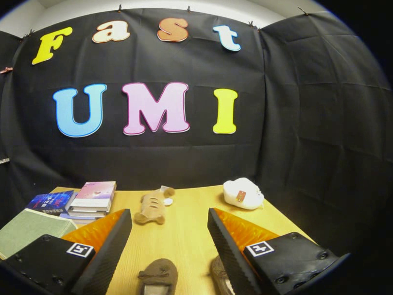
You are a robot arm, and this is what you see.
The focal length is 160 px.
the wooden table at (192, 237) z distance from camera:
18 inches
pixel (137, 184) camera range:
33 inches
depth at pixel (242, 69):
35 inches
